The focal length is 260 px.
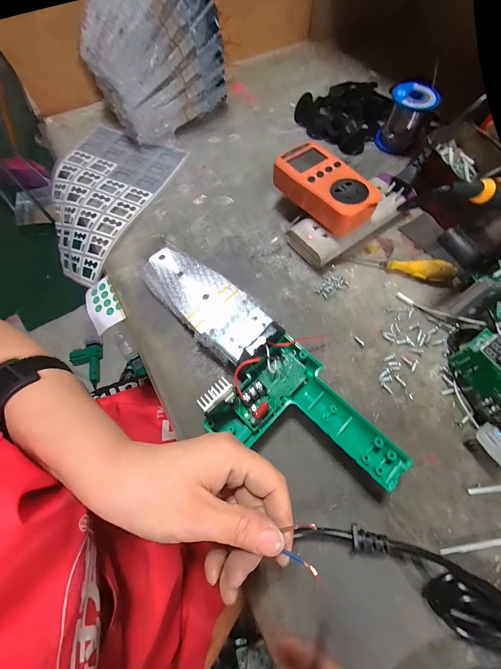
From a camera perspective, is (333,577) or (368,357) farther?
(368,357)

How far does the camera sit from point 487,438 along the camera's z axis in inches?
9.06

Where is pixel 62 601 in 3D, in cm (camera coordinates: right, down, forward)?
(-12.4, 17.5, 16.9)

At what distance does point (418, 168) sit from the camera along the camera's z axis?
12.69 inches

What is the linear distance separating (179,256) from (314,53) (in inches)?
22.55

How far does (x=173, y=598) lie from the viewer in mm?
334

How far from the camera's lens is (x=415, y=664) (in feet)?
0.623

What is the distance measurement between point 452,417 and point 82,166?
0.578 meters

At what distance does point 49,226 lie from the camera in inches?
50.73

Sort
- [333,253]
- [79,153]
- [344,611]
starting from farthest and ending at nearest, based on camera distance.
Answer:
[79,153] → [333,253] → [344,611]

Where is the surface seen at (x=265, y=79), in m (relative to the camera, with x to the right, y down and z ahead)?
(0.027, -0.464, 0.468)

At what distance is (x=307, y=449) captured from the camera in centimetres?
24.7

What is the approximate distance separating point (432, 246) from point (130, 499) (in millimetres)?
420

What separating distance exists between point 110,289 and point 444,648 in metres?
0.448

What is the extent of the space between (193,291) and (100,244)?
157mm

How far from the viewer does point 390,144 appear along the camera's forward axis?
1.330 ft

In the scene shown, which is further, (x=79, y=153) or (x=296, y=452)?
(x=79, y=153)

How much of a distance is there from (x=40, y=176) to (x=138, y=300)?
165.0 centimetres

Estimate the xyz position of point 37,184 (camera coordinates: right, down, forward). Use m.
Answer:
(-1.203, -0.845, 1.450)

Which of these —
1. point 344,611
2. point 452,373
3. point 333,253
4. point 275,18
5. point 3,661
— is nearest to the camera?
point 3,661

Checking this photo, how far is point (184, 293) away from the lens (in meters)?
0.284

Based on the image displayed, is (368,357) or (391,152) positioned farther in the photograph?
(391,152)

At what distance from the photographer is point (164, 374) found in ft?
0.909
